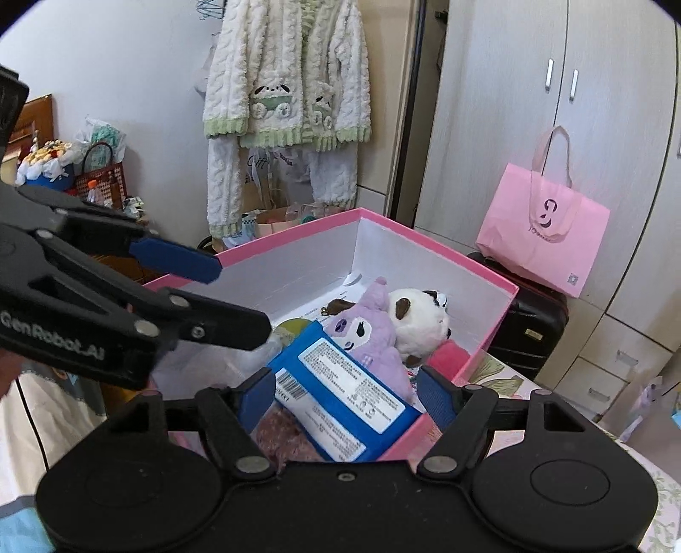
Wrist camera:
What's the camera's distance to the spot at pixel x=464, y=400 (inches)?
About 3.9 inches
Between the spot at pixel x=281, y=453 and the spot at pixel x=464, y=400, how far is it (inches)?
About 5.9 inches
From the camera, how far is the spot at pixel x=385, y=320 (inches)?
About 11.0 inches
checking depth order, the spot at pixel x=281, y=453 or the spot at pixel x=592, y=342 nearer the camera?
The spot at pixel x=281, y=453
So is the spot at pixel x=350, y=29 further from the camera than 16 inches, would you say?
Yes
